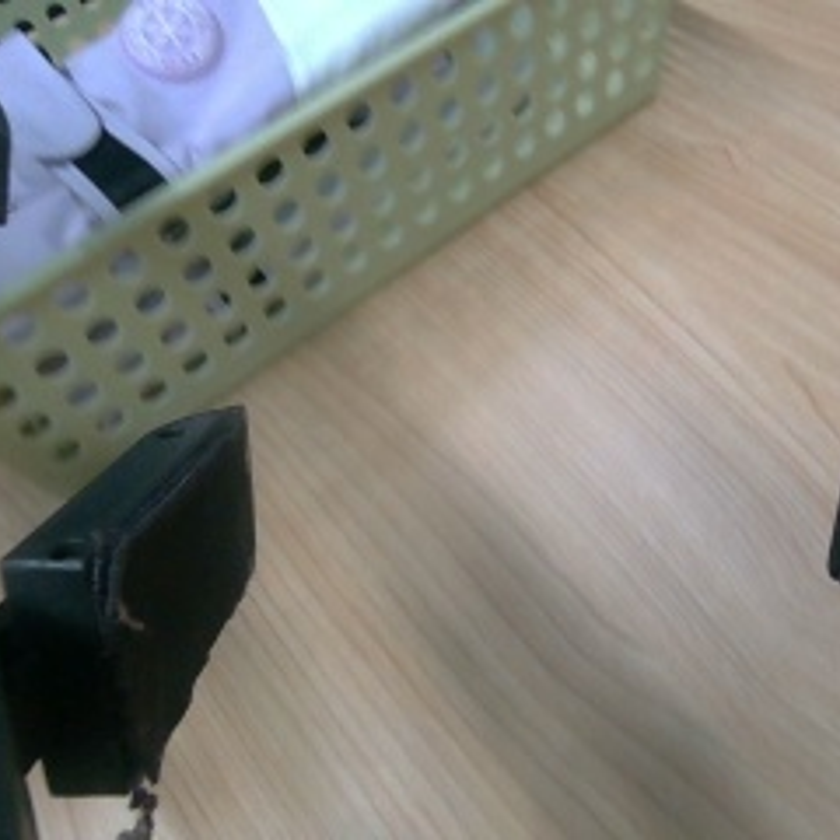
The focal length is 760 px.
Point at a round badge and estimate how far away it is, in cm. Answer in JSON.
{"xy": [166, 43], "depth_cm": 23.8}
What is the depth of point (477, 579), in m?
0.211
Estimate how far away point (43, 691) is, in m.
0.065
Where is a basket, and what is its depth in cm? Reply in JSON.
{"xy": [239, 257], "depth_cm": 21.4}
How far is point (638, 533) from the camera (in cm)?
21.3
